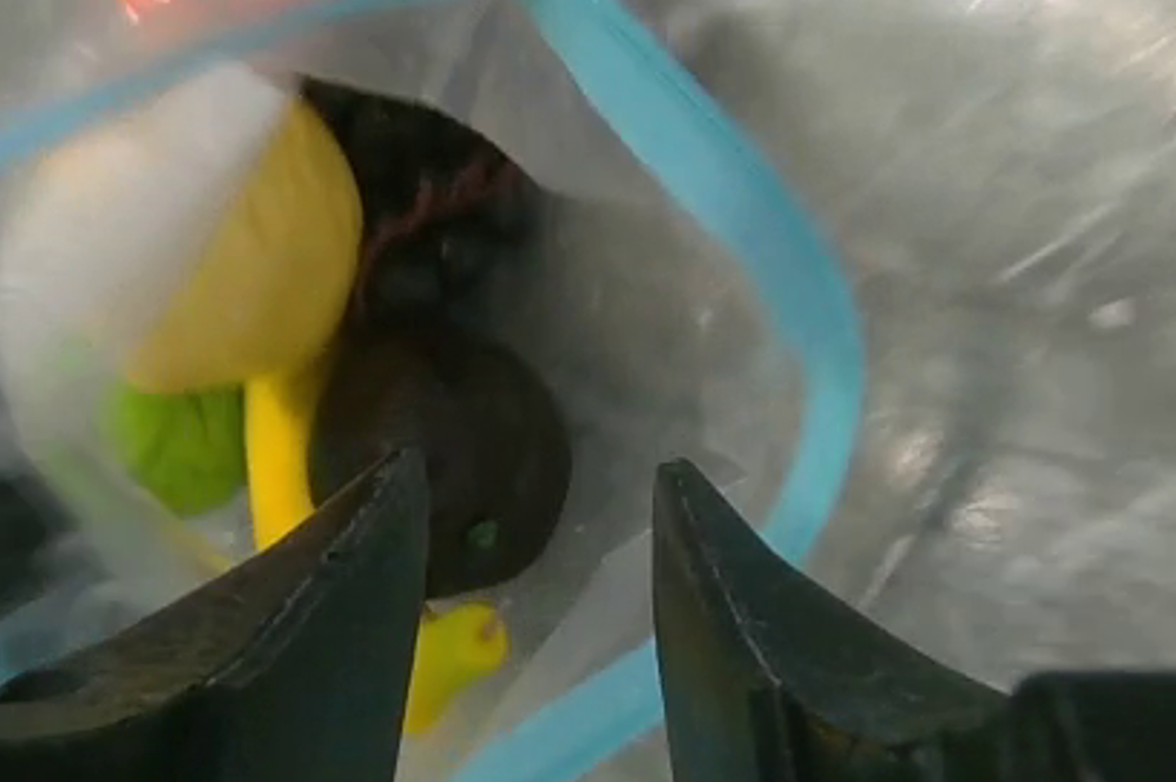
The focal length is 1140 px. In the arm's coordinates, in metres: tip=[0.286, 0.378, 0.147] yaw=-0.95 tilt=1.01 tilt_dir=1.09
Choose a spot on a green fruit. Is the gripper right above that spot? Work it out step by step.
Green fruit: at (179, 441)
Where the gripper would land: (898, 414)
Error right in the image ≈ -0.189 m
Error up in the image ≈ -0.013 m
Image right, in the arm's axes = (cos(yaw), sin(yaw)) = (cos(-0.95), sin(-0.95)) = (0.582, -0.813)
Image up, in the arm's axes = (-sin(yaw), cos(yaw)) = (0.813, 0.582)
Move = error right × image right + error up × image up = -0.189 × (0.582, -0.813) + (-0.013) × (0.813, 0.582) = (-0.121, 0.146) m
Goal = tip + move = (0.286, 0.378) + (-0.121, 0.146) = (0.165, 0.524) m
Distance to move = √((-0.121)² + 0.146²) = 0.190 m
Lined up (within 0.02 m)? 0.190 ≥ 0.02, so no
